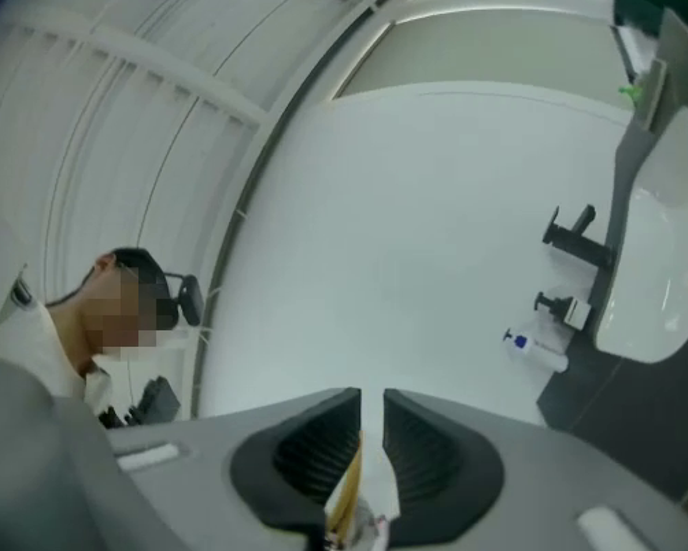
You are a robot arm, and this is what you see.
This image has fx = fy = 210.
Which is at a greater distance from the camera, pixel x=252, y=322 or pixel x=351, y=222?
Answer:
pixel x=252, y=322
Which lies at the greater depth: pixel x=394, y=169 or pixel x=462, y=172?
Answer:
pixel x=394, y=169
At what distance from the camera does pixel x=398, y=124 appear in millimeters?
Answer:
794 mm
Give me the difference in range between pixel x=372, y=332 and pixel x=505, y=254, the first being farther. (Unit: millimeters)
Answer:
223 mm
Not the pixel distance, the real one: how far is pixel x=398, y=124 from pixel x=252, y=322 in millimeters?
Answer:
1309 mm
